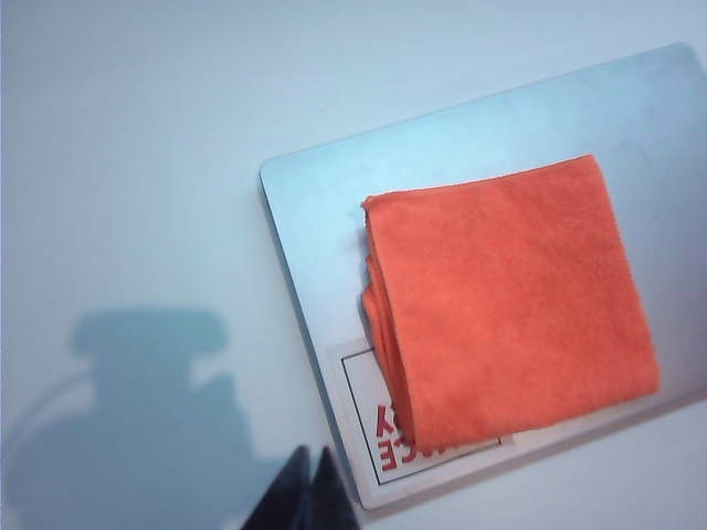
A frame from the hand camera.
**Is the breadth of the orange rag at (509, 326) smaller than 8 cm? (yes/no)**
No

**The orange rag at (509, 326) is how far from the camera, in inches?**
The orange rag at (509, 326) sits about 11.6 in away.

